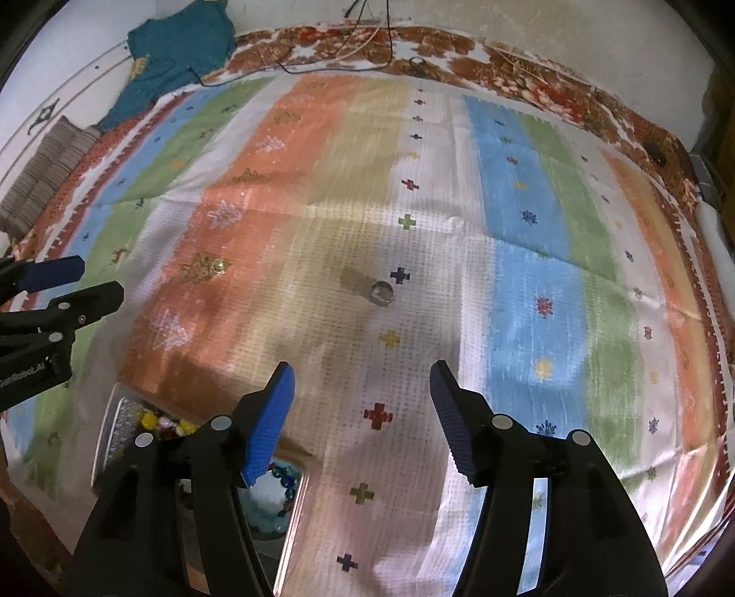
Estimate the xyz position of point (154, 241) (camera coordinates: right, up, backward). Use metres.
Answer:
(-0.235, 0.065, -0.244)

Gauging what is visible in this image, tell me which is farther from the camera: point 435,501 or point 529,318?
point 529,318

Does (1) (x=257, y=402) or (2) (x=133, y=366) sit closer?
(1) (x=257, y=402)

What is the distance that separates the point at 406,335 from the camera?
212mm

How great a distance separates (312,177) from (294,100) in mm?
221

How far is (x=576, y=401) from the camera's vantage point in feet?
0.617

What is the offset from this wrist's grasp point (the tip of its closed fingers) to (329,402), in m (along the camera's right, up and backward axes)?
(-0.027, -0.036, -0.061)

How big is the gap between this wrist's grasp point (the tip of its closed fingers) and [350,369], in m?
0.074

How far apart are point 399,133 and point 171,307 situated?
0.341 m

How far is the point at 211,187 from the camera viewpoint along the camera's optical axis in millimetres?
281

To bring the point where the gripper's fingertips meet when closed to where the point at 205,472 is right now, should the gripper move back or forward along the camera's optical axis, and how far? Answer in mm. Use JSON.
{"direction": "back", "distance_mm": 75}

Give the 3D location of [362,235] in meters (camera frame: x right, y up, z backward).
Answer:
(-0.004, 0.058, -0.253)

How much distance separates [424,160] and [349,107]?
0.563ft

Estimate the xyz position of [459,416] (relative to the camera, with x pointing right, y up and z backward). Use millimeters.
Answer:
(30, -38, -83)

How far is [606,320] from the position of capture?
22.2 centimetres

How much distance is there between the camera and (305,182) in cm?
28.3

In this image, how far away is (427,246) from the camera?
24.6 centimetres

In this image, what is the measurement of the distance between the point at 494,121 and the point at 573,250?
0.275m

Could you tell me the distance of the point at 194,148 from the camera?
0.323m

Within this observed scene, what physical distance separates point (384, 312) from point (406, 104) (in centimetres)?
36.3

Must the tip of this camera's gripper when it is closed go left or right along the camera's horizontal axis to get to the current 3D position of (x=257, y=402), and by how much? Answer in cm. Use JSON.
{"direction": "left", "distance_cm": 3.8}

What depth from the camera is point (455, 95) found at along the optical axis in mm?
411

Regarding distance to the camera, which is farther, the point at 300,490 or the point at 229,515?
the point at 300,490

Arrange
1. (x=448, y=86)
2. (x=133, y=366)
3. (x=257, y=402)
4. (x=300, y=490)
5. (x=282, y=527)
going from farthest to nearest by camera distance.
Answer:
(x=448, y=86) > (x=133, y=366) > (x=282, y=527) > (x=300, y=490) > (x=257, y=402)

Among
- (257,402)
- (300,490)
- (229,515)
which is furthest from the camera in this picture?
(300,490)

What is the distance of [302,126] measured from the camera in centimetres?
33.7

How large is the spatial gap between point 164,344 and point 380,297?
0.193 m
